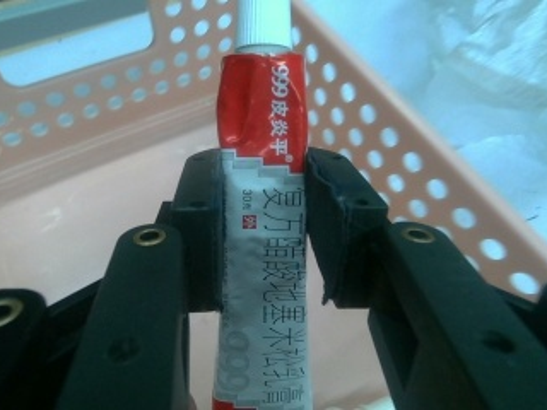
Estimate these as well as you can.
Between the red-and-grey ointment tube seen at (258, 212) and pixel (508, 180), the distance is 22.0 centimetres.
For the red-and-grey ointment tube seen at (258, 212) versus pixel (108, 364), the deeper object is the red-and-grey ointment tube seen at (258, 212).
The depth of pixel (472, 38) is 31.7 centimetres.
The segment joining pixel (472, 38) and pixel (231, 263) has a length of 31.9 centimetres.
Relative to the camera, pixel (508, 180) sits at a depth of 25.2 centimetres.
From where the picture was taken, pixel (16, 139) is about 19.4 centimetres away.
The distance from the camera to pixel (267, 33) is 8.8 centimetres.
